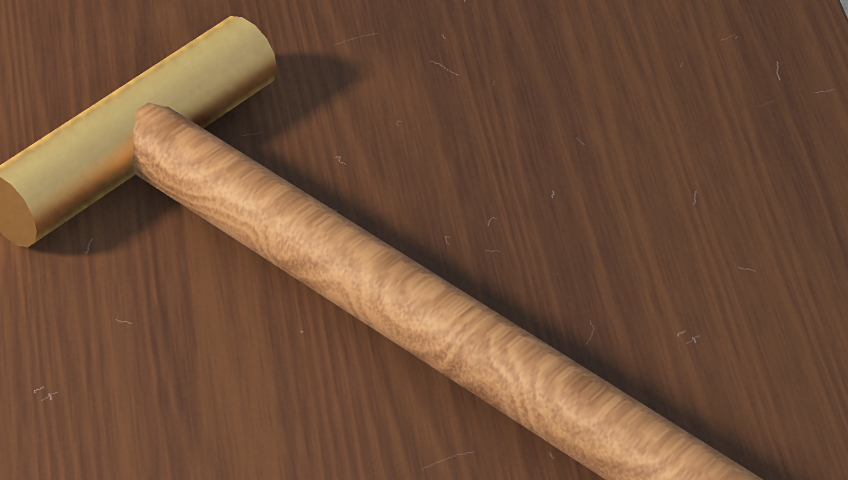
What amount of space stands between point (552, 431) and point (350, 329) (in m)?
0.082

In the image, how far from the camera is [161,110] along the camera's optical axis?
2.736ft

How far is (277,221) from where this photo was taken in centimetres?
80.1

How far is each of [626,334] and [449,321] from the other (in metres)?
0.065

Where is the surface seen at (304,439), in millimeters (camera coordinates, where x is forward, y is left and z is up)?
(766, 36, -59)

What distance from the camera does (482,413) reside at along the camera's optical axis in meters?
0.776

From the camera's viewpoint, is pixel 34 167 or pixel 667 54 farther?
pixel 667 54

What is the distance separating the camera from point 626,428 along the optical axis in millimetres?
740

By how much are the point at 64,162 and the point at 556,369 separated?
6.90 inches

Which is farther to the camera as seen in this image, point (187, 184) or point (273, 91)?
point (273, 91)

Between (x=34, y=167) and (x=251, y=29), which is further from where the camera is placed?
(x=251, y=29)

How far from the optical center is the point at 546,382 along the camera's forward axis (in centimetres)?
75.3

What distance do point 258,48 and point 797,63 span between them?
19.1cm

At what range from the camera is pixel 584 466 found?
0.762 metres

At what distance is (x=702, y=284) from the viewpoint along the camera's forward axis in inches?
32.31

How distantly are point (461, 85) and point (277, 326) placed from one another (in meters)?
0.133

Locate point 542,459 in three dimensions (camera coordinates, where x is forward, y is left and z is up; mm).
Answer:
(764, -35, -65)

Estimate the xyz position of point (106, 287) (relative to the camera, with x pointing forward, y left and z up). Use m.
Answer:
(0.810, 0.100, -0.015)

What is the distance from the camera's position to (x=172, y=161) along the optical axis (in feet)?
2.697

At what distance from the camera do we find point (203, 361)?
2.585 feet

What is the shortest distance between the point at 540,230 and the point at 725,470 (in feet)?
0.446
